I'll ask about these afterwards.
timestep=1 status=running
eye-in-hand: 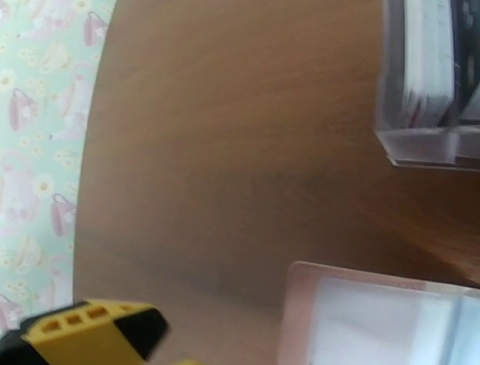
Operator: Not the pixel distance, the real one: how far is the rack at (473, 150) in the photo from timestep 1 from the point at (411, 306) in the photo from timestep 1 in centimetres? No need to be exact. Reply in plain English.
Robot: The actual distance between the rack at (473, 150) in the photo from timestep 1 and the point at (411, 306) in the photo from timestep 1 is close to 8cm.
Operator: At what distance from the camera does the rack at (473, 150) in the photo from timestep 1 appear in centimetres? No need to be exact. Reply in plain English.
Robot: The camera's distance to the rack at (473, 150) in the photo from timestep 1 comes out to 13cm.
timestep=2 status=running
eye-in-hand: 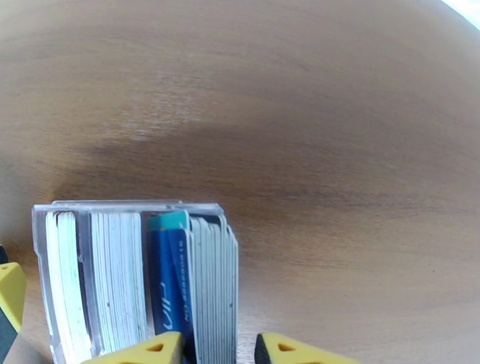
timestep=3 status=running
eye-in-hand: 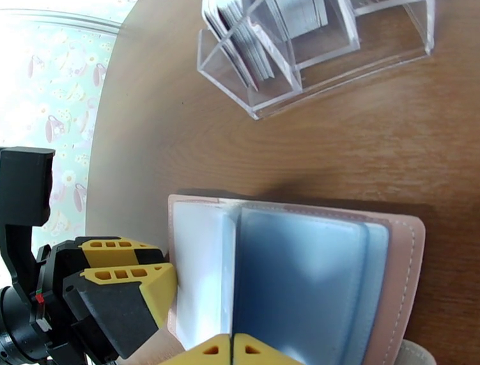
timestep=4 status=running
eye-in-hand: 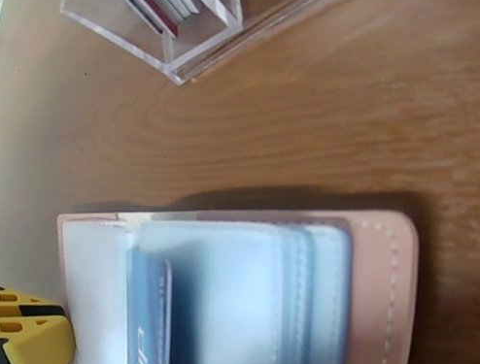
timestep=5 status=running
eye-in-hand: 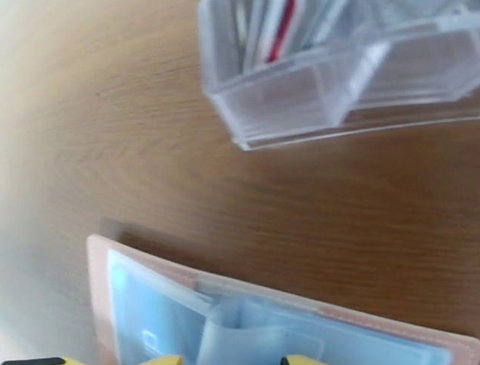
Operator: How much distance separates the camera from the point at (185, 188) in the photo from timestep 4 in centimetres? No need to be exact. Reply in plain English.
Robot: The point at (185, 188) in the photo from timestep 4 has a depth from the camera of 12cm.
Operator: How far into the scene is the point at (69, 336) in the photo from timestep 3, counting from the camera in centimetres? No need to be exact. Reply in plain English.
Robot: The image puts the point at (69, 336) in the photo from timestep 3 at a depth of 11cm.
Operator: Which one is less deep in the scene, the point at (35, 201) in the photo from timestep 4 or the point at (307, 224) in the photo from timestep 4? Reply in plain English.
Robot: When the point at (35, 201) in the photo from timestep 4 and the point at (307, 224) in the photo from timestep 4 are compared by distance to the camera, the closer is the point at (307, 224) in the photo from timestep 4.
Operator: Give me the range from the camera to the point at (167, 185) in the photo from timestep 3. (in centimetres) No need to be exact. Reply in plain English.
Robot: The point at (167, 185) in the photo from timestep 3 is at a depth of 21cm.
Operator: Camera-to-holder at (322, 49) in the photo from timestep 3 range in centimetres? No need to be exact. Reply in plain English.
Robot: The depth of the holder at (322, 49) in the photo from timestep 3 is 11cm.
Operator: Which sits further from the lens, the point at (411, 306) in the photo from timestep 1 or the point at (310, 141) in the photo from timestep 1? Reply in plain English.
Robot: Between the point at (310, 141) in the photo from timestep 1 and the point at (411, 306) in the photo from timestep 1, the object deeper in the scene is the point at (310, 141) in the photo from timestep 1.
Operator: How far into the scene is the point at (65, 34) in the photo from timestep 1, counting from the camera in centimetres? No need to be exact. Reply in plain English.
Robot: Relative to the camera, the point at (65, 34) in the photo from timestep 1 sits at a depth of 55cm.
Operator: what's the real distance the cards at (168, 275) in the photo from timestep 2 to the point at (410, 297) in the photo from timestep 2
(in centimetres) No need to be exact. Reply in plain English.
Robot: A straight line from the cards at (168, 275) in the photo from timestep 2 to the point at (410, 297) in the photo from timestep 2 would be 19cm long.
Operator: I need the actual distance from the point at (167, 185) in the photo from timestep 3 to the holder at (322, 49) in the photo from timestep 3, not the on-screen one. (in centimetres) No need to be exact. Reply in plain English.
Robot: A straight line from the point at (167, 185) in the photo from timestep 3 to the holder at (322, 49) in the photo from timestep 3 would be 15cm long.
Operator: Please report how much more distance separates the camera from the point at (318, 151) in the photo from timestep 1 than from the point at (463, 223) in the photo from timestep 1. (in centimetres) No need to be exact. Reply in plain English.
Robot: Relative to the point at (463, 223) in the photo from timestep 1, the point at (318, 151) in the photo from timestep 1 is further back by 7cm.
